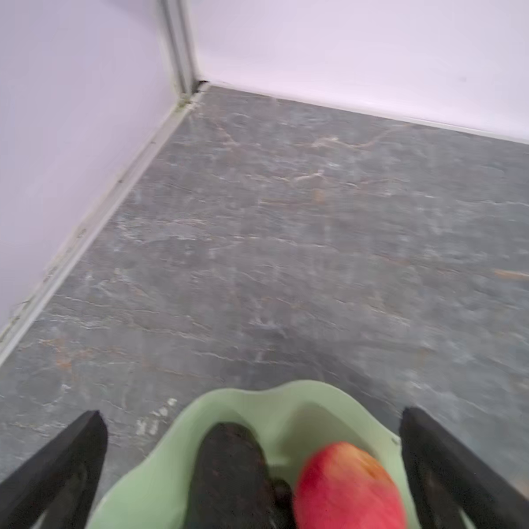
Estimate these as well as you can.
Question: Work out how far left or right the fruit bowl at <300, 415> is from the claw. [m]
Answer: 0.037 m to the right

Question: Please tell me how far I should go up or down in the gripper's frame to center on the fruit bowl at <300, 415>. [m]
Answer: 0.082 m down

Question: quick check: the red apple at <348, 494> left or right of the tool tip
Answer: Right

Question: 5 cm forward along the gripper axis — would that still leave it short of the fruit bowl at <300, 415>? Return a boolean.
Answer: True

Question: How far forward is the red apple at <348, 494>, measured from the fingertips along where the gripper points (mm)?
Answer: 18 mm

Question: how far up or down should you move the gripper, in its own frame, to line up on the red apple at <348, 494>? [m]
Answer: 0.068 m down

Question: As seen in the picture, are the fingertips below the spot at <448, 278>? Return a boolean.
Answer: True

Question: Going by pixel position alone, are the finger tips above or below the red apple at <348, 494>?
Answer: Above

